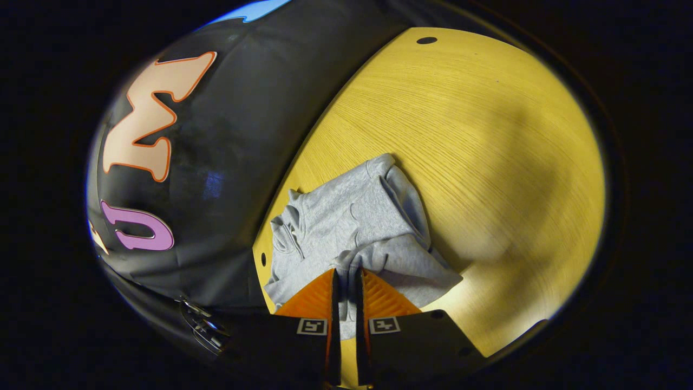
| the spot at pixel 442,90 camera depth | 18.1 cm |
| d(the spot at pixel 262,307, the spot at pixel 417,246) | 95.6 cm |
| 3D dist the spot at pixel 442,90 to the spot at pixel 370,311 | 30.4 cm |
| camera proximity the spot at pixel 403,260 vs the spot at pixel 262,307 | the spot at pixel 403,260 |
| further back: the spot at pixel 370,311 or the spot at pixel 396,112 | the spot at pixel 396,112 |
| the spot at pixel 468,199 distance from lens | 15.0 cm |
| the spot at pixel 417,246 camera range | 14.1 cm |
